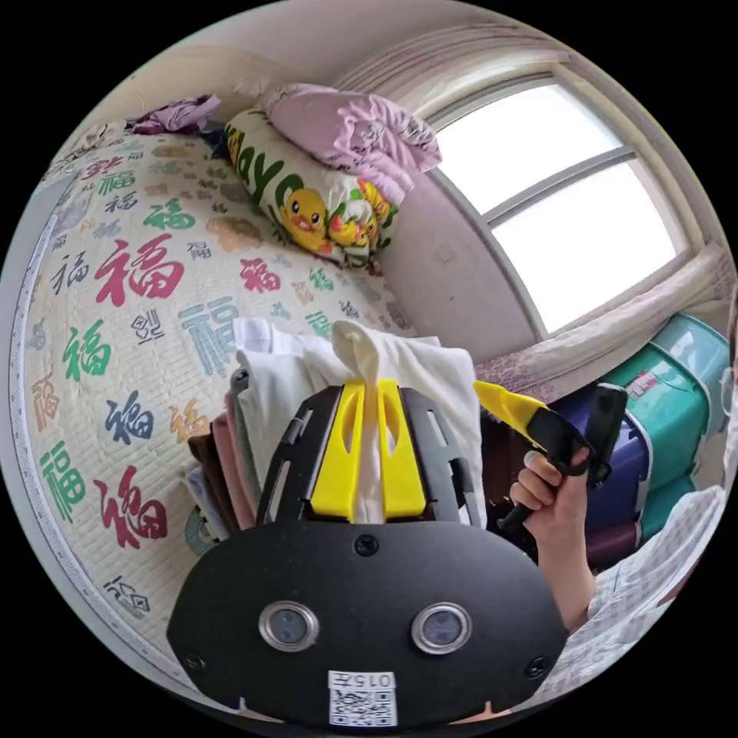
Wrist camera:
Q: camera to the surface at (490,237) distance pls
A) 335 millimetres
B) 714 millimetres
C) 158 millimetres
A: B
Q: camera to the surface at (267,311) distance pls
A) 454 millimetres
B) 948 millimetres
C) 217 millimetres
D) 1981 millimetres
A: A
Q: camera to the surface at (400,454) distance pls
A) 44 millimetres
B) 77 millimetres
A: B
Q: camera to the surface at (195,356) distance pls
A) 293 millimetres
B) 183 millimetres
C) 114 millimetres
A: A
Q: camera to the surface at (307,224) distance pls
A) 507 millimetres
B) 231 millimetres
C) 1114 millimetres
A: A
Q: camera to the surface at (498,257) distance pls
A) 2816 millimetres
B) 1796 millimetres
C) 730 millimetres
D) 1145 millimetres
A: C
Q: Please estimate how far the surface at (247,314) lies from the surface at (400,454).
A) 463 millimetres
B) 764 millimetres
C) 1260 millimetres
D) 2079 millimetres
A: A
